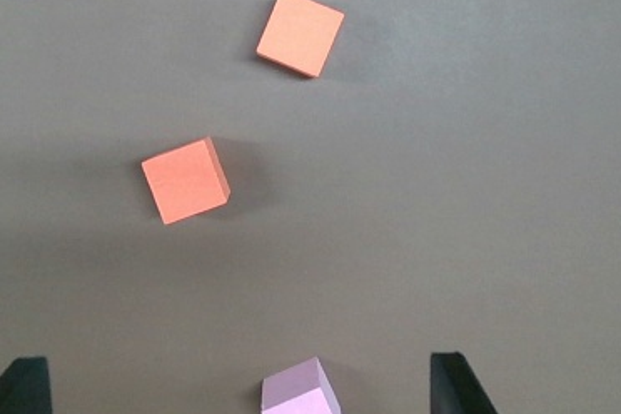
Would a 4 centimetres slot accommodate the orange block at <304, 25> widthwise? Write 1 for yes and 0 for no. Answer: 0
